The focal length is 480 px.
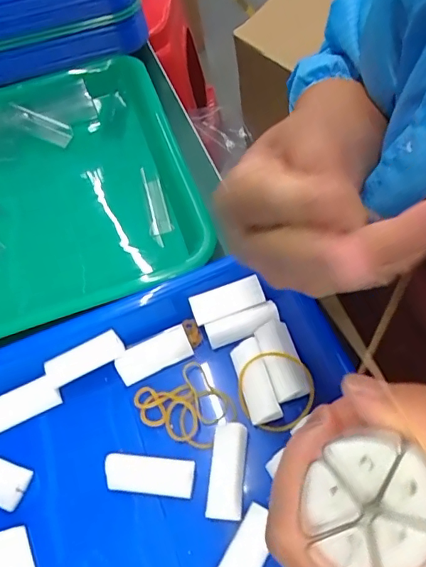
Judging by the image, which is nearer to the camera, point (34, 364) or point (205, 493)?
point (205, 493)

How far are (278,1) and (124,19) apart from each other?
0.544 meters

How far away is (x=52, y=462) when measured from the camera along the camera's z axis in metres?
0.283

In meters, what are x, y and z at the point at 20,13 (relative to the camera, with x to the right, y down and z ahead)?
(-0.153, -0.215, 0.375)

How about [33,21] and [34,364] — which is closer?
[34,364]

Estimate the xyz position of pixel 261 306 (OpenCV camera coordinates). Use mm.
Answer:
(30, 14, 297)

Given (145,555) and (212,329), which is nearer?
(145,555)

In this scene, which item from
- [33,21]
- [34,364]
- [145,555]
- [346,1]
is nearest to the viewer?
[145,555]

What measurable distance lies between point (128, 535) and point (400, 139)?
0.259 m

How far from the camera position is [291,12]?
87.7 centimetres

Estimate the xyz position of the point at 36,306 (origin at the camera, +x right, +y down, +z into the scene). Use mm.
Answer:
(-111, 14, 309)

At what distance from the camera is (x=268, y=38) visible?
0.873 m

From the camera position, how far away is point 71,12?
391 millimetres

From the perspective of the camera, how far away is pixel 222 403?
0.943ft

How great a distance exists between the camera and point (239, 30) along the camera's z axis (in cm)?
81.2

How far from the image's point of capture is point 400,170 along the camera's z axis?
269mm

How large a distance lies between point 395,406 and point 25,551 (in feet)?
0.682

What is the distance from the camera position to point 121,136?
1.446 feet

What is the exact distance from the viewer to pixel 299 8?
88.6 cm

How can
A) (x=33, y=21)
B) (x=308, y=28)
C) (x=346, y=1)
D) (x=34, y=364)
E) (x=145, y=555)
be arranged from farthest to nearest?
(x=308, y=28) > (x=33, y=21) > (x=346, y=1) > (x=34, y=364) > (x=145, y=555)

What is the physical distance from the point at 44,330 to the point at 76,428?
6.0 cm

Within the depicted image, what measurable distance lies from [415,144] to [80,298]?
21.8 cm

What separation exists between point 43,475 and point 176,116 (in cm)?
36.7
